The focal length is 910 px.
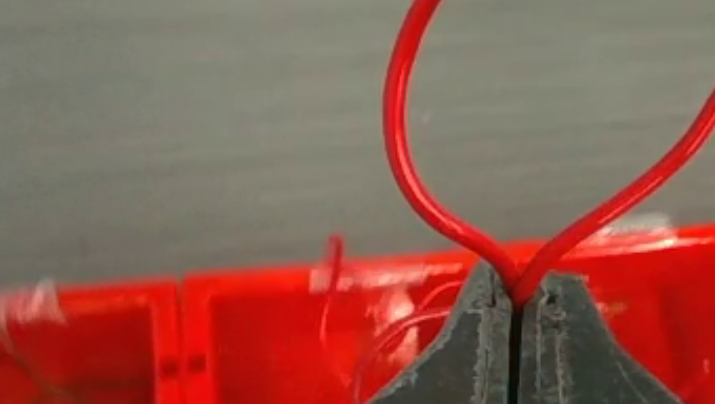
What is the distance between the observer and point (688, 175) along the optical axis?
484 millimetres

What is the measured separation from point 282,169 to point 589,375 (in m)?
0.386

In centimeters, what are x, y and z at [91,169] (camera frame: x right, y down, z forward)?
(-12.2, -1.6, 46.7)

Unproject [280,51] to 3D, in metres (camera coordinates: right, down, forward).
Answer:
(-0.038, -0.080, 0.496)

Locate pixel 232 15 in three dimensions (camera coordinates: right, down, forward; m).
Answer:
(-0.063, -0.099, 0.503)

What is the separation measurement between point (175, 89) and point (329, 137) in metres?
0.080

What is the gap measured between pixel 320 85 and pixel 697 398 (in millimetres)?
250

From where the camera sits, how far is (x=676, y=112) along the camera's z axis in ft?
1.635

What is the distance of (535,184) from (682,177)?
0.281ft

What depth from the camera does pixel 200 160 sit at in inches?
18.54

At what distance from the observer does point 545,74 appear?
0.501m

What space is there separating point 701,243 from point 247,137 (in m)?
0.231

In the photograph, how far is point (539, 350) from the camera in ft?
0.336

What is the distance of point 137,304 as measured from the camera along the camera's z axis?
0.365 metres

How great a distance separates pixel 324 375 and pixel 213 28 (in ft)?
0.633

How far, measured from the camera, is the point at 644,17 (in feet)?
1.708

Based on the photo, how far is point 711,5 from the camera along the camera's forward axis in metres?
0.528

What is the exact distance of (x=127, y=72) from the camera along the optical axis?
1.597 ft
